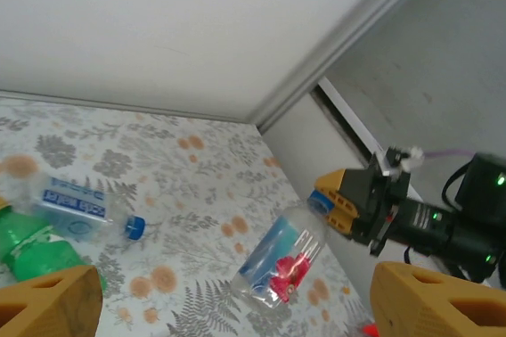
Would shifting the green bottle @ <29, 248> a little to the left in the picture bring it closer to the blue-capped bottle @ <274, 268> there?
no

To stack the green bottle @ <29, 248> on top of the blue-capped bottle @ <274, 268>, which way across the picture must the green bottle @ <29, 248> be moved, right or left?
right

